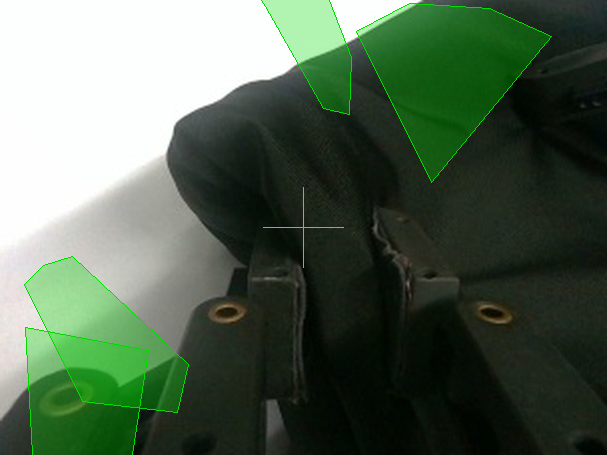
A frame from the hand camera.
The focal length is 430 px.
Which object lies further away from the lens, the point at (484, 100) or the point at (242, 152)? the point at (484, 100)
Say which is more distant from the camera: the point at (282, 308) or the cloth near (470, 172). the cloth near (470, 172)
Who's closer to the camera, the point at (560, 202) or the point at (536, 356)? the point at (536, 356)
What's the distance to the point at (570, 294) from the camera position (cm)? 15.9 centimeters
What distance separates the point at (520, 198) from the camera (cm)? 16.9 centimeters
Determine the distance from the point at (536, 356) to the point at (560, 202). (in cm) 13.7 centimeters
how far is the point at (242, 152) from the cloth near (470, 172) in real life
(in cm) 10.0 centimeters
